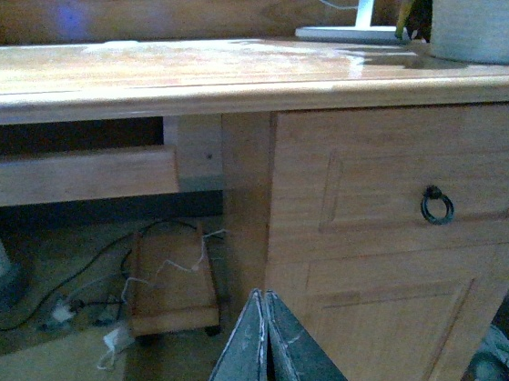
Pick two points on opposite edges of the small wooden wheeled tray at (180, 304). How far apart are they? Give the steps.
Real size ≈ 22.5 cm
Opposite edges: (132, 284), (211, 274)
Size in pixels = √((211 − 132)² + (284 − 274)²) = 80 px
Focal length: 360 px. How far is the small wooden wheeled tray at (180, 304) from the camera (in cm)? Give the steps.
Distance from the camera = focal length × real size ÷ size in pixels = 360 × 22.5 ÷ 80 = 101.2 cm
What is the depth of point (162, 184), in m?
0.368
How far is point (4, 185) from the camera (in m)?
0.335
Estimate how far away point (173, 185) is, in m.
0.372
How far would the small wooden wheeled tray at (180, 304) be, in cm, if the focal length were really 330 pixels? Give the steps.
Distance from the camera = focal length × real size ÷ size in pixels = 330 × 22.5 ÷ 80 = 92.8 cm
